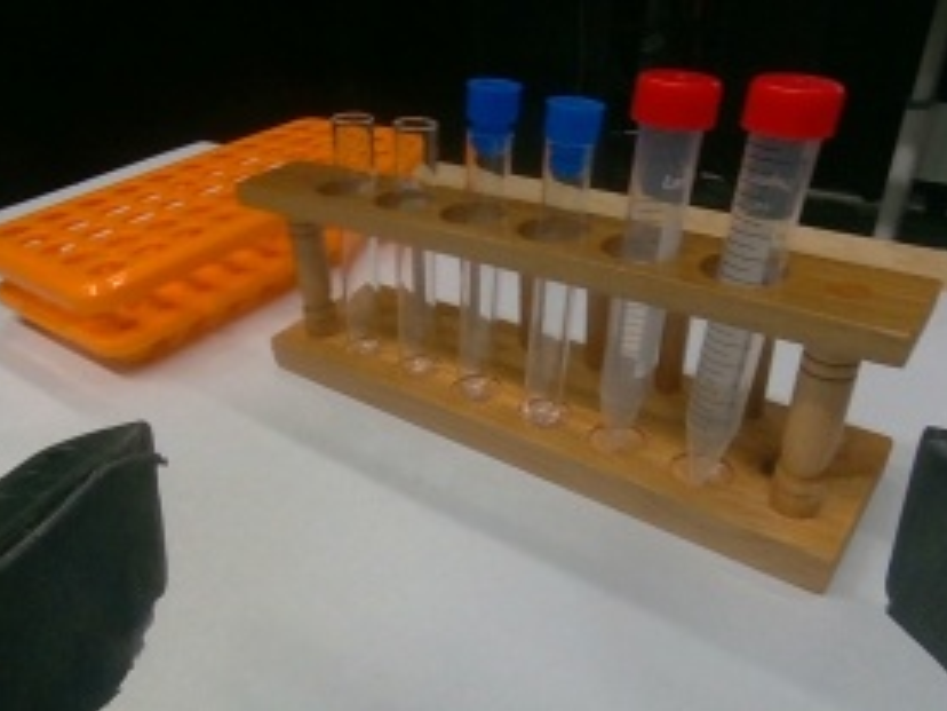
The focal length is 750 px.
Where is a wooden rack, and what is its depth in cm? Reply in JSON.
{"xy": [773, 516], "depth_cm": 22.2}
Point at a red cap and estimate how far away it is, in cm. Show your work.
Location: (794, 101)
Endpoints: (745, 99), (840, 113)
Size in the image = √((840 − 745)² + (113 − 99)²) = 96 px
Actual size ≈ 2.1 cm
Depth = focal length × actual size ÷ size in the image = 750 × 2.1 ÷ 96 = 16.4 cm
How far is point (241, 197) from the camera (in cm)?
29.5
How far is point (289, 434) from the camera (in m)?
0.299
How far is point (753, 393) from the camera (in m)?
0.258
